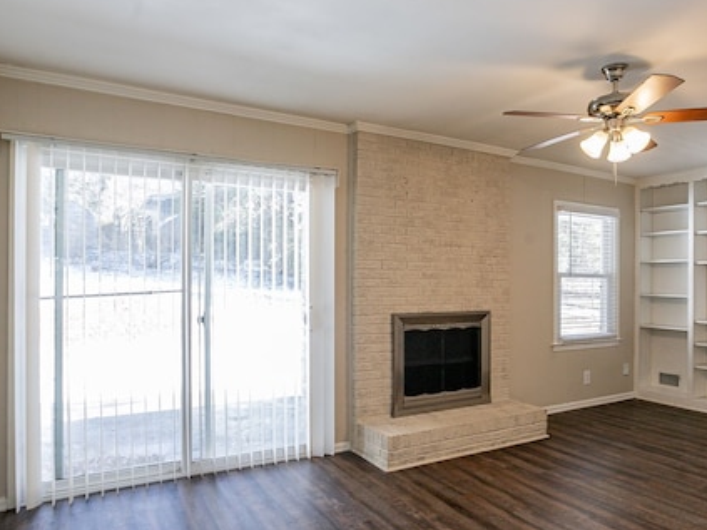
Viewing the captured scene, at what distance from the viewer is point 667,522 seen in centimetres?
294

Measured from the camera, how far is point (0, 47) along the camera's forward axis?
308 centimetres

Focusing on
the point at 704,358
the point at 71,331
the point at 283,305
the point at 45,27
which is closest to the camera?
the point at 45,27

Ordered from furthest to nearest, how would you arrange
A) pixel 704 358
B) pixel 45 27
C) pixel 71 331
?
pixel 704 358, pixel 71 331, pixel 45 27

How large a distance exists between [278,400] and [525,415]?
2116 millimetres

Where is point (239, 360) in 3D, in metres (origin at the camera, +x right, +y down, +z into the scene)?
(-0.81, 0.70, 3.96)

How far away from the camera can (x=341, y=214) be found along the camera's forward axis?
4.34 m

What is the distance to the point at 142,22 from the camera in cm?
273

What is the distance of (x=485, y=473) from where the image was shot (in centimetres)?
378

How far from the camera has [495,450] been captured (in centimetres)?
429

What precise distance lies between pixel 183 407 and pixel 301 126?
87.8 inches

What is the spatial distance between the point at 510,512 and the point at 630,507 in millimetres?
764

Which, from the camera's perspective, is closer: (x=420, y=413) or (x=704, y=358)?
(x=420, y=413)

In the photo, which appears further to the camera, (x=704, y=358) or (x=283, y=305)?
(x=704, y=358)

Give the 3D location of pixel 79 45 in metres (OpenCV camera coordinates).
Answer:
(-1.46, -1.17, 3.04)

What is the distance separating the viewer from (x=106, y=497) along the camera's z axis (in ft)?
11.4

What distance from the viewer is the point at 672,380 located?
19.3 ft

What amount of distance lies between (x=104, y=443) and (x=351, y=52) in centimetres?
284

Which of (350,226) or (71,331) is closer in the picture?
(71,331)

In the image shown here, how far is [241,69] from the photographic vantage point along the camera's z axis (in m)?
3.28

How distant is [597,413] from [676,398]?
1.06m

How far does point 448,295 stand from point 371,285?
0.78 metres

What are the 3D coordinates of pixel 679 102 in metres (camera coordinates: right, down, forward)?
(2.23, -1.10, 3.54)
